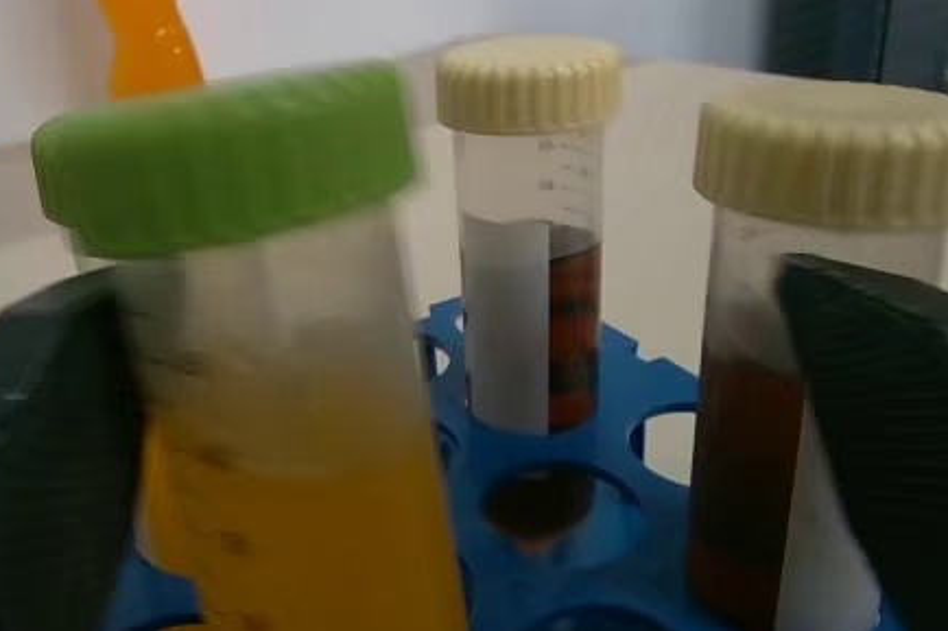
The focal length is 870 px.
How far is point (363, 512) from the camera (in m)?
0.083
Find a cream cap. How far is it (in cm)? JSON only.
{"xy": [824, 153], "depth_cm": 9.8}
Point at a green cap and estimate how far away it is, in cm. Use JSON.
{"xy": [237, 162], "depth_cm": 7.2}
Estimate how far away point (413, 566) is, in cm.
8.7
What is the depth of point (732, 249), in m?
0.109
